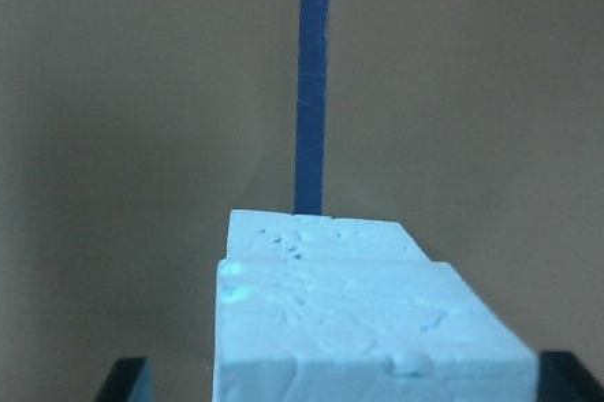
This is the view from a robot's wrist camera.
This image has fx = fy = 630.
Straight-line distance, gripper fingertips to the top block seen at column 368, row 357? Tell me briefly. Straight-line range from the fingertips to the top block seen at column 368, row 357: 0.036 meters.
